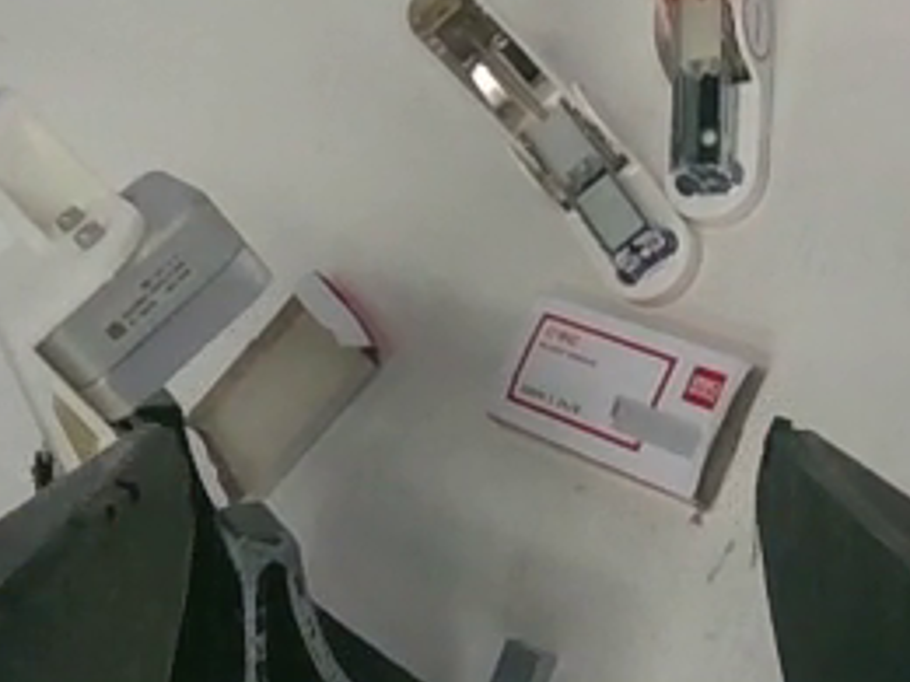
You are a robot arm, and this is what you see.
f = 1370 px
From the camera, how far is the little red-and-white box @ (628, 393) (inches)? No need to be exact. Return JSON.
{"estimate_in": 14}
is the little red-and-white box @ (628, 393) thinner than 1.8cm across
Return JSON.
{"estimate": false}
